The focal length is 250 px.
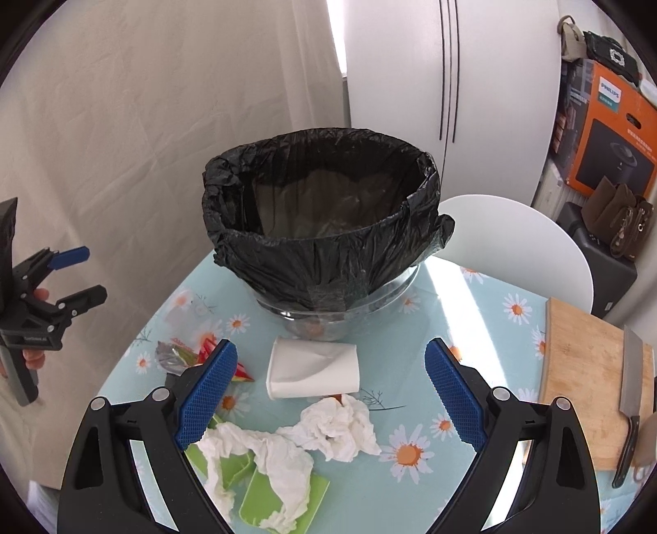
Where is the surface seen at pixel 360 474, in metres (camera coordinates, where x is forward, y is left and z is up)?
(0.202, -0.034, -0.209)

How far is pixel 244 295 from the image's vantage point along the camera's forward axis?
1.233 feet

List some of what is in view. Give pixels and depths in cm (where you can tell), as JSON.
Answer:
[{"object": "black bag", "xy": [329, 250], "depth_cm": 17.1}, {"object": "white chair", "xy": [518, 238], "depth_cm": 35.8}, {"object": "tipped white paper cup", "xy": [312, 372], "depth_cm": 23.0}, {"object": "red wrapper", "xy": [242, 372]}, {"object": "wooden cutting board", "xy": [583, 378]}, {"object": "cleaver", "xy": [630, 386]}]

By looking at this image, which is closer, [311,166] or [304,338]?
[304,338]

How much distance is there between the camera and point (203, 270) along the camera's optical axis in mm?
425

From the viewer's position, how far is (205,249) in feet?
2.236

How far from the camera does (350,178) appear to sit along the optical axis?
0.365m

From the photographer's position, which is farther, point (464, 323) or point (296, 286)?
point (464, 323)

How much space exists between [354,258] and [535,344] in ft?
0.996

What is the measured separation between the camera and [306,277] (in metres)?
0.189

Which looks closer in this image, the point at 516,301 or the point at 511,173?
the point at 516,301

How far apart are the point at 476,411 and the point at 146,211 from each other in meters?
0.657

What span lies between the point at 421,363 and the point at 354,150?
0.292 m

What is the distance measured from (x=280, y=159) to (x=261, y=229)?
10.4 centimetres

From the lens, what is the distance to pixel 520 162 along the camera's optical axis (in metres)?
0.814

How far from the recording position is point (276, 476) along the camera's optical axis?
17.4 cm

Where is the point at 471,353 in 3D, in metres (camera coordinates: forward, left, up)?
(0.271, -0.181, -0.101)

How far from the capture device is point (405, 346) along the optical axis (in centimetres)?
29.3
